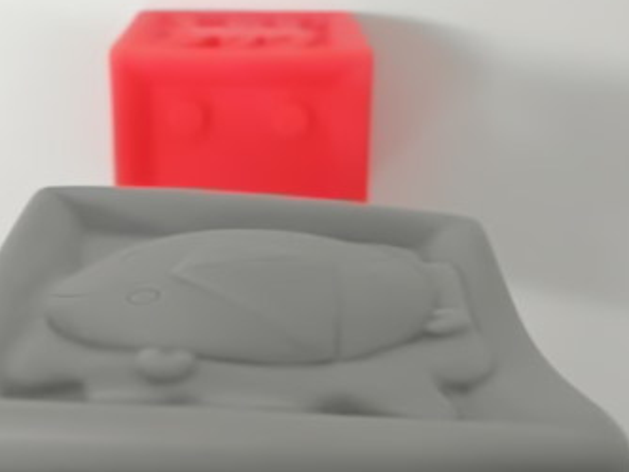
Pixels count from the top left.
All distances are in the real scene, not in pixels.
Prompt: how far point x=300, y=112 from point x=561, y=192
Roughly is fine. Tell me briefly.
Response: Straight-line distance, point x=300, y=112 to point x=561, y=192: 9 cm.

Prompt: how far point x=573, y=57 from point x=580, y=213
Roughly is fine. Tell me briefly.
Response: Straight-line distance, point x=573, y=57 to point x=580, y=213: 4 cm.

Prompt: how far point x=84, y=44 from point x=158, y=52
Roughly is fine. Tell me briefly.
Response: Straight-line distance, point x=84, y=44 to point x=158, y=52: 6 cm.

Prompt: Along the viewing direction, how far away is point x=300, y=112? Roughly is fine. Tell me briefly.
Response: The range from the camera to point x=300, y=112 is 19 cm.

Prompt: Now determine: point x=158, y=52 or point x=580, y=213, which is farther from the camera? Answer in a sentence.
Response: Of point x=158, y=52 and point x=580, y=213, the more distant from the viewpoint is point x=580, y=213.

